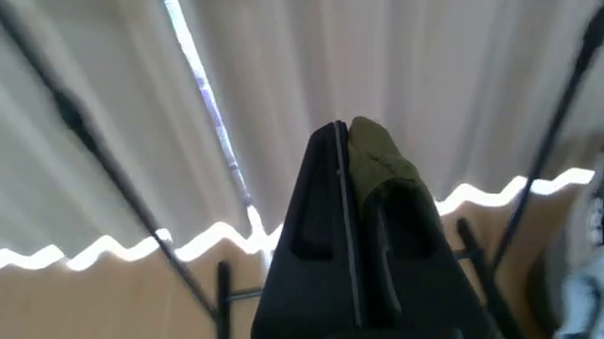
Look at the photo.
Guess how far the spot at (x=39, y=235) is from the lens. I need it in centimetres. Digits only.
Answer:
116.2
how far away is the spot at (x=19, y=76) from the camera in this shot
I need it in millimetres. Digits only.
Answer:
758
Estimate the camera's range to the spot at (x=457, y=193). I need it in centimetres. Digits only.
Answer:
115.8
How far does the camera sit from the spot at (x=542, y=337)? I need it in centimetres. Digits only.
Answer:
98.6
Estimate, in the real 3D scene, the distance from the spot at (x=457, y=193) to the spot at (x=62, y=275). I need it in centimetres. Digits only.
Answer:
122.6
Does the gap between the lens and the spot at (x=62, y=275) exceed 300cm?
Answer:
no
